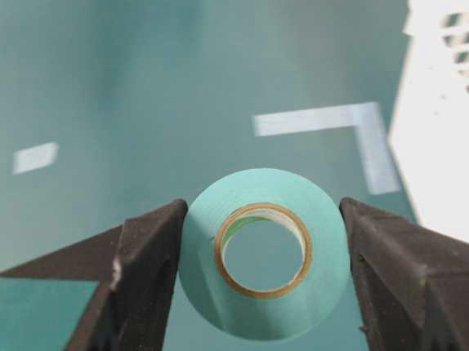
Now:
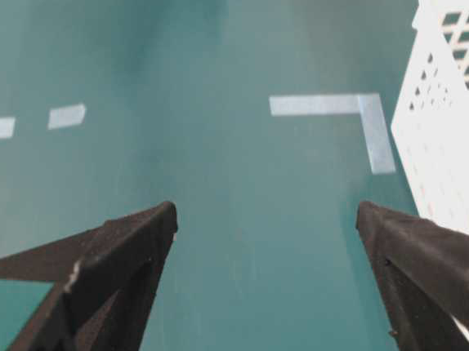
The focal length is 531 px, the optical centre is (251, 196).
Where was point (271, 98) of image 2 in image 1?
[256, 117]
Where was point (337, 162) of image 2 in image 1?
[334, 185]
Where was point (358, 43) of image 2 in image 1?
[348, 46]
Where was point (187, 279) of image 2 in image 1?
[176, 332]
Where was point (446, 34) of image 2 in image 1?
[445, 37]
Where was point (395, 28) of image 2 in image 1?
[389, 26]
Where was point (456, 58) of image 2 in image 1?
[457, 61]
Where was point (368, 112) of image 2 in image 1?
[364, 124]
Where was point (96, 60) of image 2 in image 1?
[65, 90]
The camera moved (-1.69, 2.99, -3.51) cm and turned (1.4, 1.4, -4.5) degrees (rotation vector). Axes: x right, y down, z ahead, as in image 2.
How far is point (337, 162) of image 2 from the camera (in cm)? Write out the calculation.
Match in image 1: (334, 185)
Lens distortion: small
Corrected for the turn = (334, 185) rotated by (-1.4, -1.4, 4.5) degrees = (321, 204)
Shift in y = 204 - 162 = 42 px
Pixels from centre = 204 - 196 = 8 px
Depth = (focal length * move down - pixels from centre * move ahead) / shift = (531 * 2.99 - 8 * (-3.51)) / 42 = (1587.69 - (-28.08)) / 42 = 1615.77 / 42 = 38.5 cm
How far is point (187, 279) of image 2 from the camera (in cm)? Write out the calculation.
Match in image 1: (176, 332)
Lens distortion: small
Corrected for the turn = (176, 332) rotated by (-1.4, -1.4, 4.5) degrees = (151, 340)
Shift in y = 340 - 279 = 61 px
Pixels from centre = 340 - 196 = 144 px
Depth = (focal length * move down - pixels from centre * move ahead) / shift = (531 * 2.99 - 144 * (-3.51)) / 61 = (1587.69 - (-505.44)) / 61 = 2093.13 / 61 = 34.3 cm
